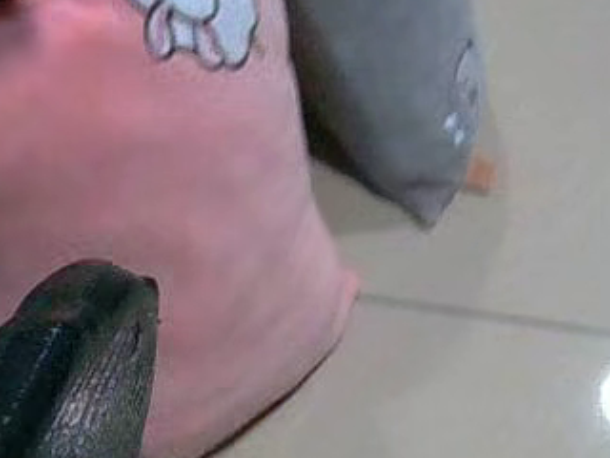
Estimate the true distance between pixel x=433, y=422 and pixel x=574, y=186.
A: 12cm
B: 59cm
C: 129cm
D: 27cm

D

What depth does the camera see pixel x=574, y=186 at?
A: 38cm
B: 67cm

B

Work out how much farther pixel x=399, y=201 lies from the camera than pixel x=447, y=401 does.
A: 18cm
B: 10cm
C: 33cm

B

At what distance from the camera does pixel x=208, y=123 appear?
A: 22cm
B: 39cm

B

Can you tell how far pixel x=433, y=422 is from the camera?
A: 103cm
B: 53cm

B

